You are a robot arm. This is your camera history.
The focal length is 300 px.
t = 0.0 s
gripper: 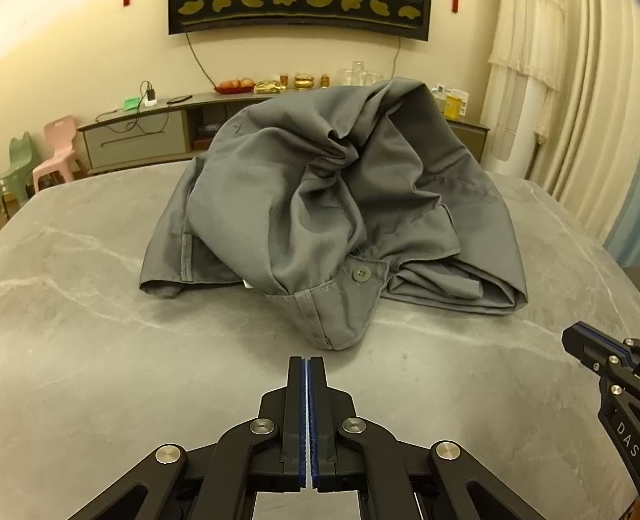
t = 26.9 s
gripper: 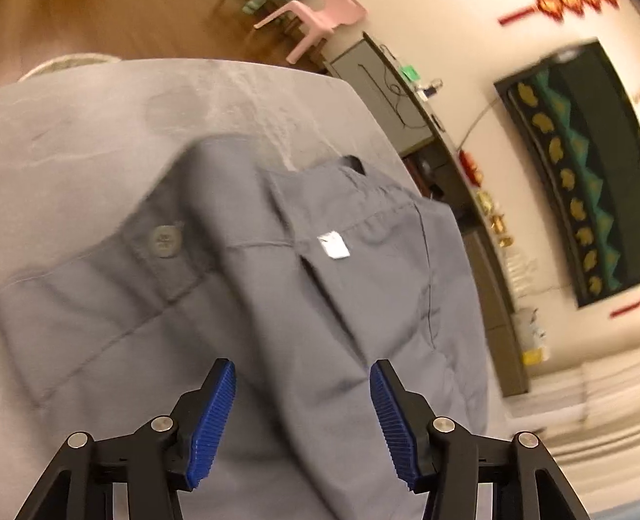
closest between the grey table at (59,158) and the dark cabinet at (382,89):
grey table
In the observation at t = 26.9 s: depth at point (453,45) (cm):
130.0
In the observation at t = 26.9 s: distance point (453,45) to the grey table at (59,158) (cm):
190.5
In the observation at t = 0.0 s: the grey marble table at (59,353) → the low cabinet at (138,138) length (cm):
149.3
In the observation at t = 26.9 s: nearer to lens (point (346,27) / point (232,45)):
point (232,45)
